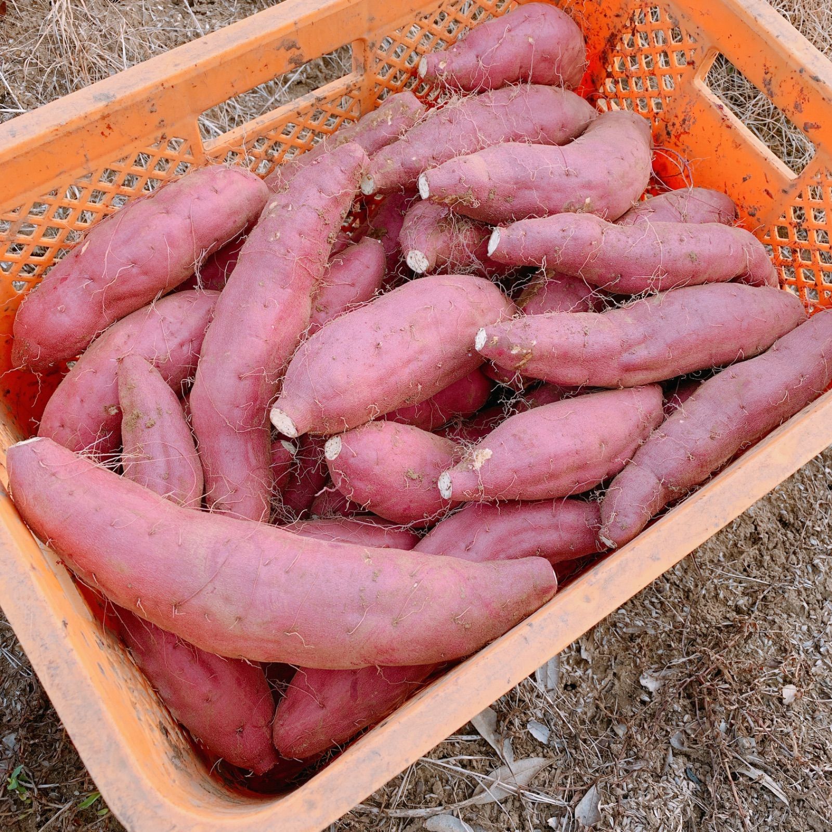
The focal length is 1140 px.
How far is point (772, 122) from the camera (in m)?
1.001
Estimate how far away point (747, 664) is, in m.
0.789
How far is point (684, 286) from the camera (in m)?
0.747
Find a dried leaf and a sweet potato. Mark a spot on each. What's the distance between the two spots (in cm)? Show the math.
Dried leaf: at (508, 780), depth ~ 74.7 cm
Sweet potato: at (264, 576), depth ~ 62.2 cm
Offset in the image plane ~ 20.9 cm
Depth offset = 74.7 - 62.2 = 12.5 cm
Total distance = sqrt(offset in the image plane**2 + depth offset**2) = sqrt(20.9**2 + 12.5**2) = 24.4 cm
